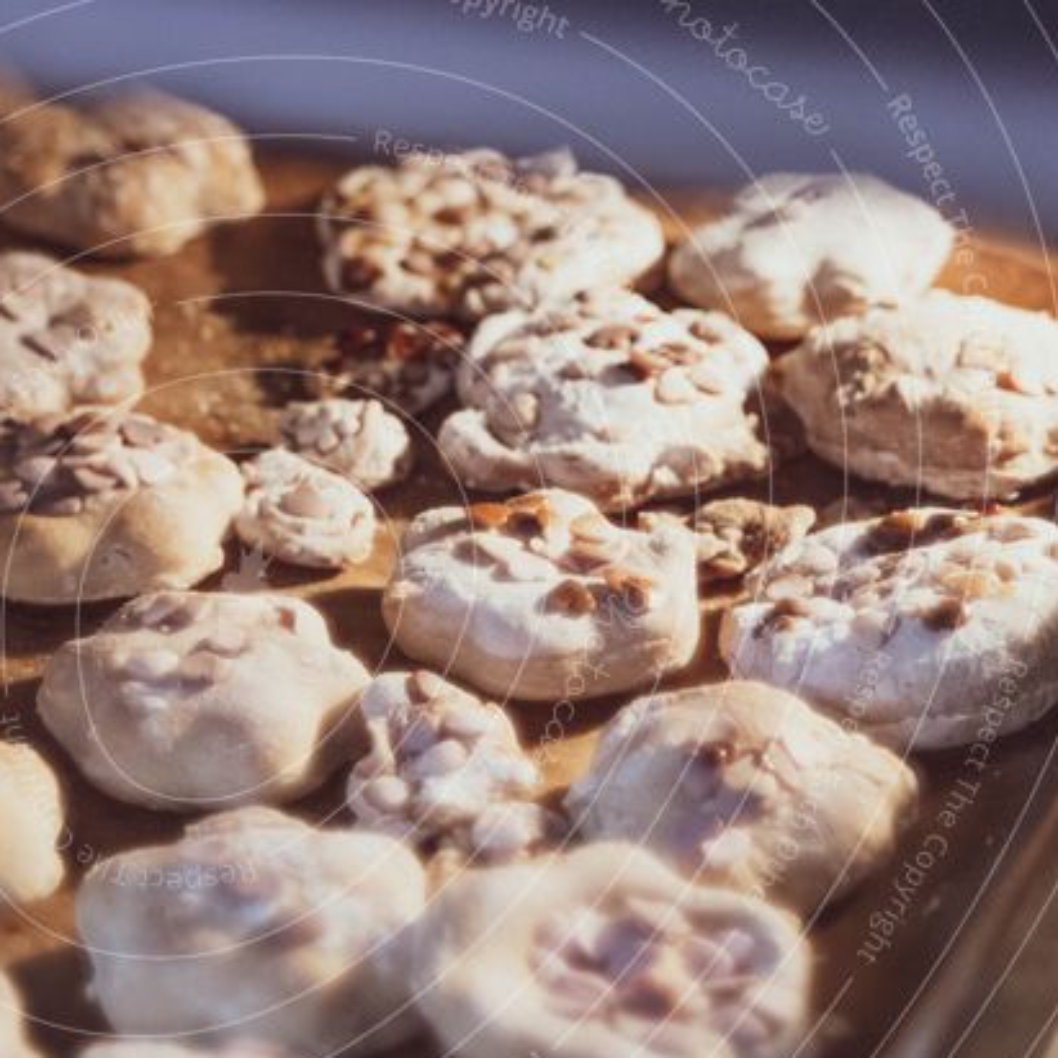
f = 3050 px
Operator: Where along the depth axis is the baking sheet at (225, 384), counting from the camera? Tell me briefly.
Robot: It's about 68.7 cm away.
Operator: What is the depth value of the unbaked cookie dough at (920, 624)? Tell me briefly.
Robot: Roughly 61.0 cm.
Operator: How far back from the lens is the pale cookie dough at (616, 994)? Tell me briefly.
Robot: The pale cookie dough at (616, 994) sits about 55.8 cm away.
